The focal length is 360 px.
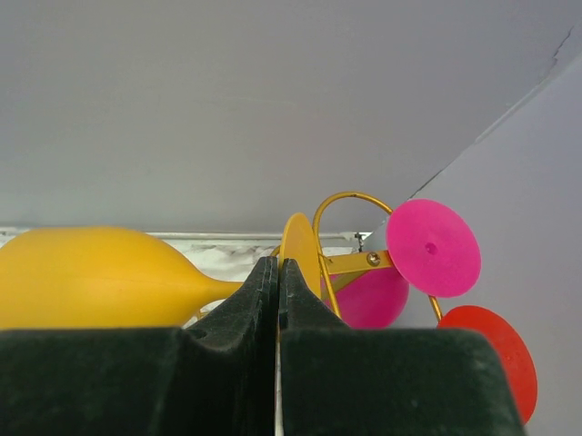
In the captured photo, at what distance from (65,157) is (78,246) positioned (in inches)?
9.30

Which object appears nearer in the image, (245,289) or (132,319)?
(245,289)

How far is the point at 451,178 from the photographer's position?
490mm

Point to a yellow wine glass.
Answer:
[100, 277]

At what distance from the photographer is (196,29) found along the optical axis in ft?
0.862

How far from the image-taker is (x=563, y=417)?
0.360 m

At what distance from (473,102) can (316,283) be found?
304mm

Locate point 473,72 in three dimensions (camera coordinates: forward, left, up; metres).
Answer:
(0.338, -0.172, 0.142)

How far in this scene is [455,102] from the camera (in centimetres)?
37.5

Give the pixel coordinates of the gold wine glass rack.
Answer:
(338,204)

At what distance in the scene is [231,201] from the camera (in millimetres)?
500

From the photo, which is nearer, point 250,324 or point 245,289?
point 250,324

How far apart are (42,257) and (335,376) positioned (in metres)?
0.207

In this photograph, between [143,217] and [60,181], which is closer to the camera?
[60,181]

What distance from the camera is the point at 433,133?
0.420 metres

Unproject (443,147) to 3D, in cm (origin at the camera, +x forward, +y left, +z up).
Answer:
(45.1, -19.0, 9.3)

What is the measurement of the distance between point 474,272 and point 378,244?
400mm

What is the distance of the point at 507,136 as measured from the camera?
40.9cm

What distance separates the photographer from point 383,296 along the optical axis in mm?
309

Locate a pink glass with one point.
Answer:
(432, 247)
